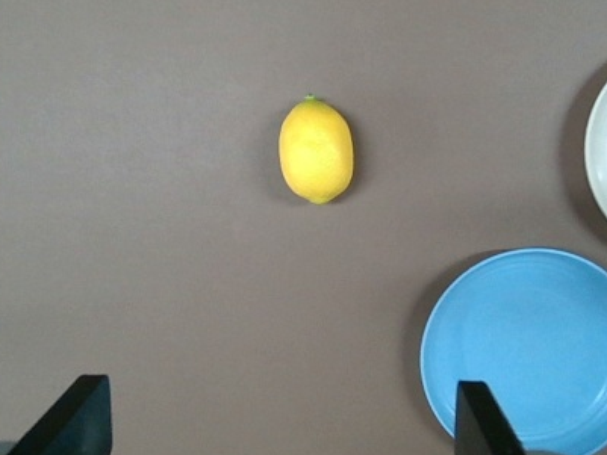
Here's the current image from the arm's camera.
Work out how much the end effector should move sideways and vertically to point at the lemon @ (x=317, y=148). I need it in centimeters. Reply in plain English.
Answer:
Shift 0.6 cm right and 6.6 cm up.
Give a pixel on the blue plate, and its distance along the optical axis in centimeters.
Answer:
(x=533, y=348), 52.5 cm
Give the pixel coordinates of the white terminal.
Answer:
The camera can't see the white terminal from here.
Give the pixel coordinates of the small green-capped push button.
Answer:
This photo doesn't show any small green-capped push button.
